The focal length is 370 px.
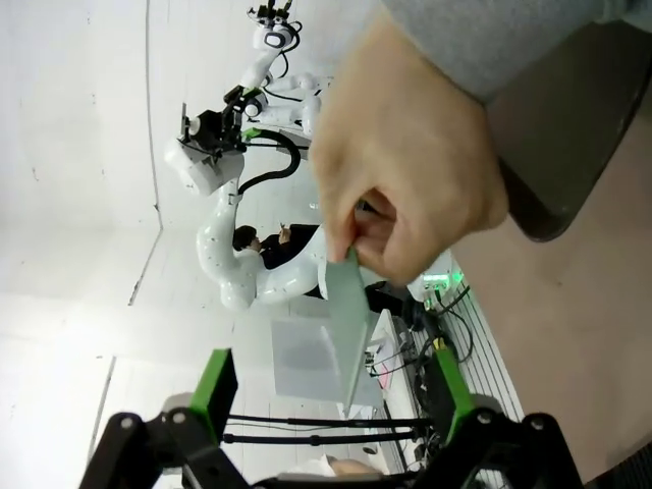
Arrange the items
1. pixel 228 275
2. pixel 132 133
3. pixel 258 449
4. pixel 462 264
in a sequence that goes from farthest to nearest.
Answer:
1. pixel 132 133
2. pixel 258 449
3. pixel 228 275
4. pixel 462 264

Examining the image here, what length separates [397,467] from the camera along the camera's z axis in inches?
45.05

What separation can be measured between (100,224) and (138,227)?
47.3 cm

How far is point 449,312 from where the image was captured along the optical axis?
0.966 m

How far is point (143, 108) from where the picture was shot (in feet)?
9.368

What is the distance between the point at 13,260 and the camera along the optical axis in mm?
2902

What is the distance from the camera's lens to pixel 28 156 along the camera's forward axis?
284.5 cm

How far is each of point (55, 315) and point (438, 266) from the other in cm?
320.2

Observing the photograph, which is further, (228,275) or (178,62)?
(178,62)

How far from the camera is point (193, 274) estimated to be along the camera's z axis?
11.120ft

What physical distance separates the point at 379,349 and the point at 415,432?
43.1 centimetres

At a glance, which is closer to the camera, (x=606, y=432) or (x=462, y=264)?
(x=606, y=432)

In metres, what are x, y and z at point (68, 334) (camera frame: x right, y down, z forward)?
(-2.175, 0.684, 2.512)

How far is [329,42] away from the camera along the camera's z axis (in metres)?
2.612

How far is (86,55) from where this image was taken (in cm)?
238.1

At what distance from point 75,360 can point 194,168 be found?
99.95 inches

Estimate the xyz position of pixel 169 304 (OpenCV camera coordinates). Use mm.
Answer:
(-1388, 447, 3046)

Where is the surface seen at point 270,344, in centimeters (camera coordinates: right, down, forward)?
(-45.4, 75.6, 296.0)

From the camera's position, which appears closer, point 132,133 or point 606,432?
point 606,432

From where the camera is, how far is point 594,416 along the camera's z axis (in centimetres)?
34.2

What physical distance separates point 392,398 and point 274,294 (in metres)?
0.615

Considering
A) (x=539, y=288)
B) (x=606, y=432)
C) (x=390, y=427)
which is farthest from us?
(x=390, y=427)

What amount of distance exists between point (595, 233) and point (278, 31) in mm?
1539
